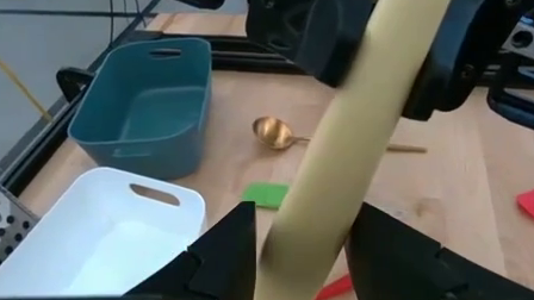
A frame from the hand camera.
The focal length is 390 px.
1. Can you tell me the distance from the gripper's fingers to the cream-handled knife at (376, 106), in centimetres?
4.6
